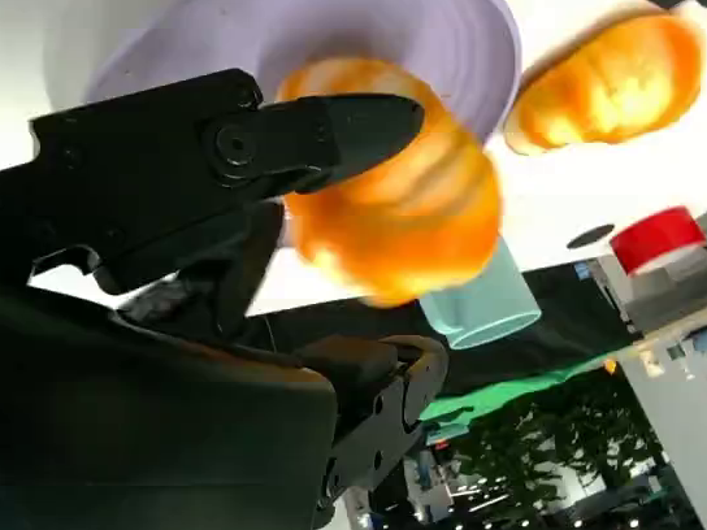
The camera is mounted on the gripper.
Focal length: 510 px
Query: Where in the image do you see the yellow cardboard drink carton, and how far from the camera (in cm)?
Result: no yellow cardboard drink carton visible
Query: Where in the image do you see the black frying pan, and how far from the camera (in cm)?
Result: black frying pan not visible
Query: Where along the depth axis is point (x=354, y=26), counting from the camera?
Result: roughly 20.0 centimeters
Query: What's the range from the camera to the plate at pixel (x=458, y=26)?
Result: roughly 20.7 centimeters
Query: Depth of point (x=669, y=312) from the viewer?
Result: roughly 181.2 centimeters
